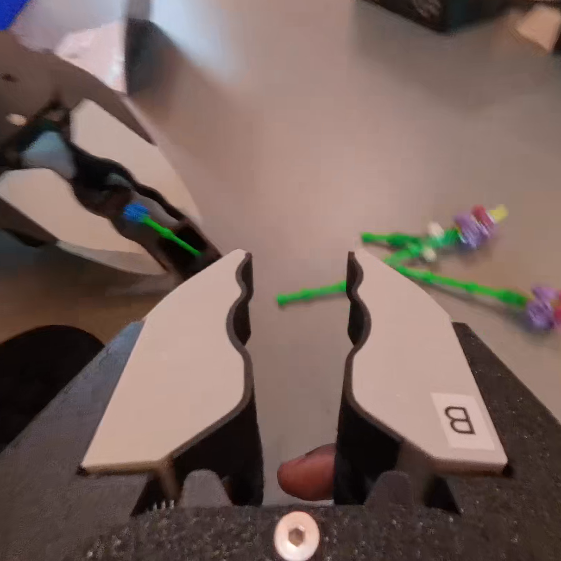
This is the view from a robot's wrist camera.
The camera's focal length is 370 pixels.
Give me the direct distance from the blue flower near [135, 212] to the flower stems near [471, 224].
0.177 meters
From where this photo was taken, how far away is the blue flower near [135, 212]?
0.199 meters
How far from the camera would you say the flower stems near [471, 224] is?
0.192 meters
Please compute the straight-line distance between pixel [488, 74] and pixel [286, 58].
0.164 meters
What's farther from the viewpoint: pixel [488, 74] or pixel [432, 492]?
pixel [488, 74]
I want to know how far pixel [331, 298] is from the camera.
0.210 meters
